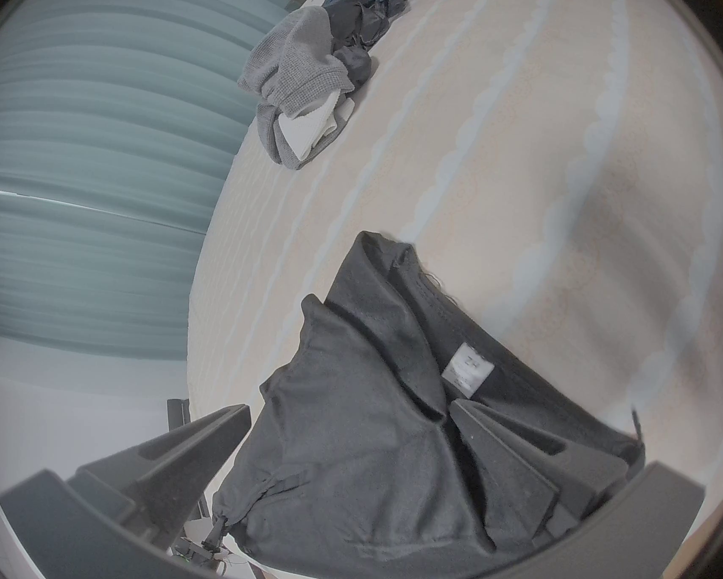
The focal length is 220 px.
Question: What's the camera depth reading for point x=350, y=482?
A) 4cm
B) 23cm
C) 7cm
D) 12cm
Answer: D)

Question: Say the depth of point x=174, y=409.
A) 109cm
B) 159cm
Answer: B)

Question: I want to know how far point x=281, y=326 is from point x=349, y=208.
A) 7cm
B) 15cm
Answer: B)

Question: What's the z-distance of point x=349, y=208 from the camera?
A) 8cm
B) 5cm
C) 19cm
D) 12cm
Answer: C)

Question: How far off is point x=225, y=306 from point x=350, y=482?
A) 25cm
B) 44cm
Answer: B)

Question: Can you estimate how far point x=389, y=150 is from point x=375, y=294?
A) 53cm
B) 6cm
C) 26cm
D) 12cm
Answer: D)

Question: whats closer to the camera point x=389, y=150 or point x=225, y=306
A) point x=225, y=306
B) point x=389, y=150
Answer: B)

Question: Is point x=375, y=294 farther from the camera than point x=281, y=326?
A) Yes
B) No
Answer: B)

